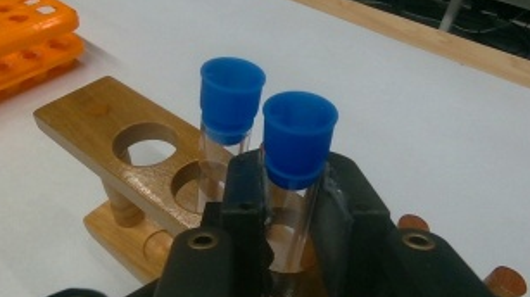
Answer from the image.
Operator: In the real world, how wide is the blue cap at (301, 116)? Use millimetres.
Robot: About 13 millimetres
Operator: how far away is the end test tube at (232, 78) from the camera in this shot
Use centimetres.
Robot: About 8.0 centimetres
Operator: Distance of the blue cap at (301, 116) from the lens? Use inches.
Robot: About 2.9 inches
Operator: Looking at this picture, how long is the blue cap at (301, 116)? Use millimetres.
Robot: About 19 millimetres
